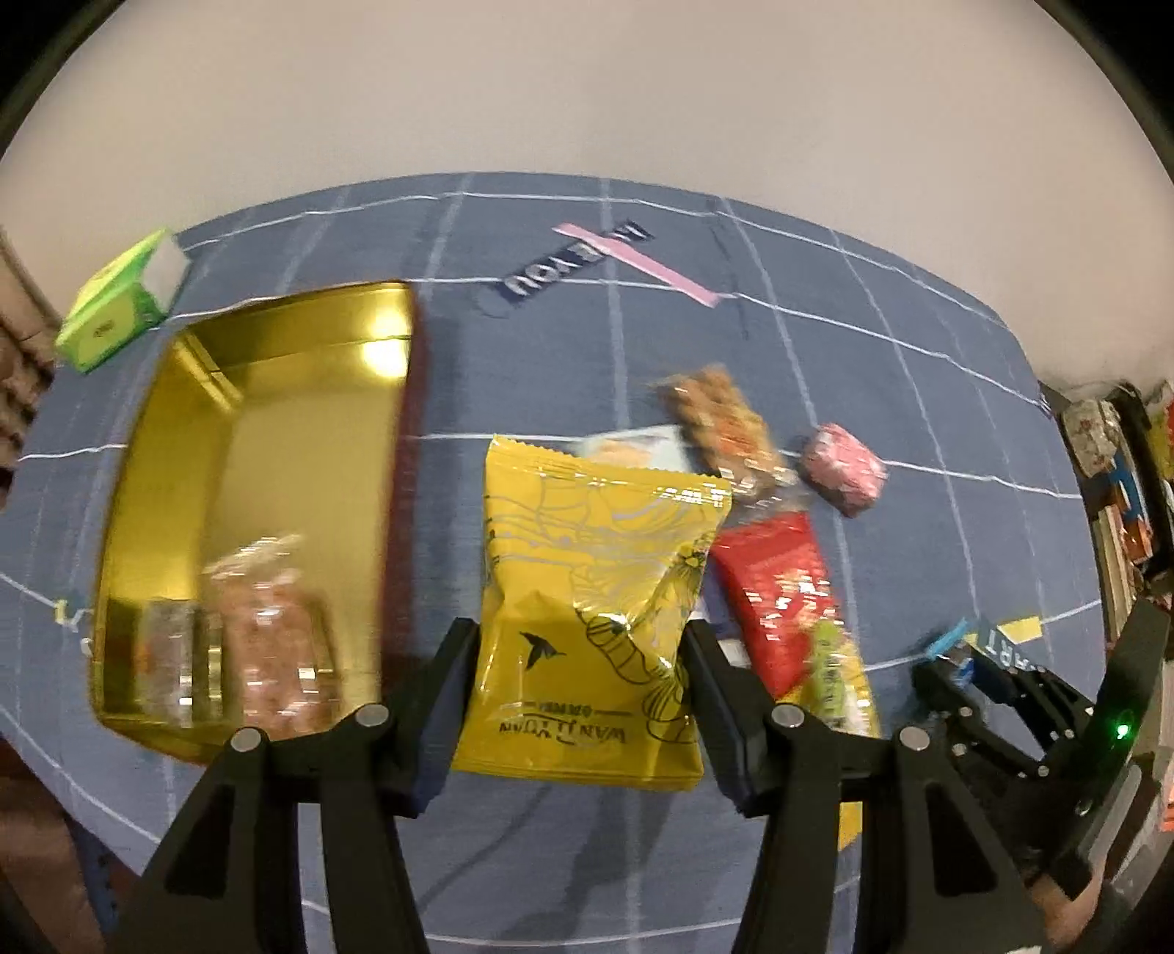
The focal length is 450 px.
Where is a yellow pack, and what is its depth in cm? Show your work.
Pixel: (596, 555)
Edge pixels: (482, 604), (683, 626)
Apparent span = √((683 − 482)² + (626 − 604)²) = 202 px
Real span ≈ 4.9 cm
Depth = focal length × real span / apparent span = 450 × 4.9 / 202 = 10.9 cm
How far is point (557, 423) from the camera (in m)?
0.232
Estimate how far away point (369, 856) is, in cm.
4.2
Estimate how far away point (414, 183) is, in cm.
32.0
